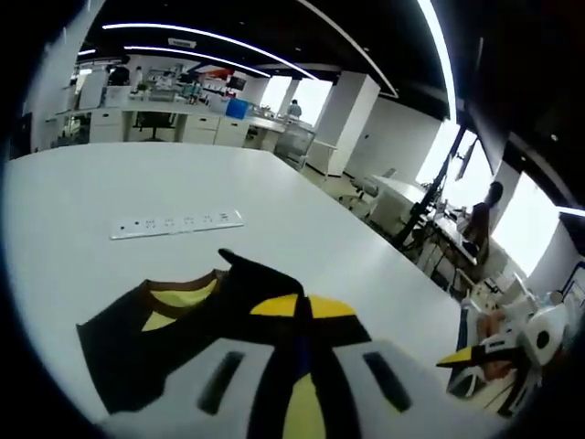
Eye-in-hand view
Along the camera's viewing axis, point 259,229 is 0.43 m out.
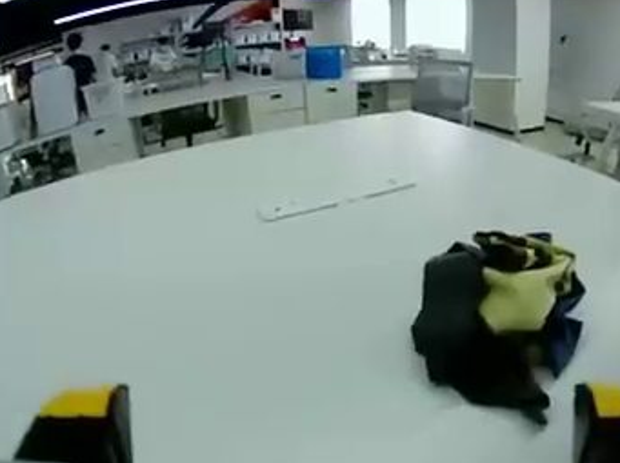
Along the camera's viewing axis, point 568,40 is 3.94 m out.
